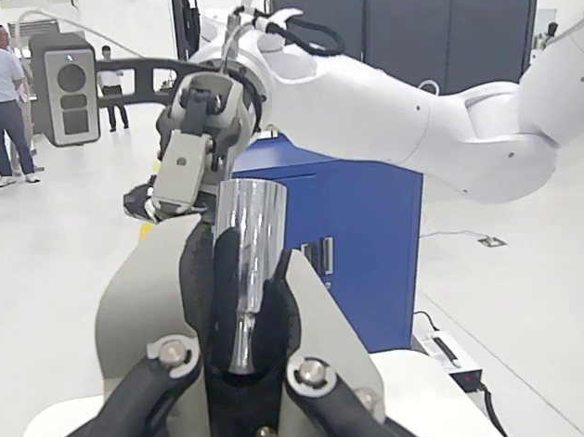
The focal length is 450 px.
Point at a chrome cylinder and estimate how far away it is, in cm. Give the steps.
Pixel: (253, 205)
Edges: (237, 373), (254, 179)
Size in the image = sqrt((254 - 237)^2 + (373 - 179)^2) = 195 px
Real size: about 5.2 cm
Depth = focal length * real size / size in the image = 450 * 5.2 / 195 = 12.0 cm
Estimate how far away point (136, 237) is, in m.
3.06
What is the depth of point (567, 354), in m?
1.62
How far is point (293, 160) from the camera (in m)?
1.17
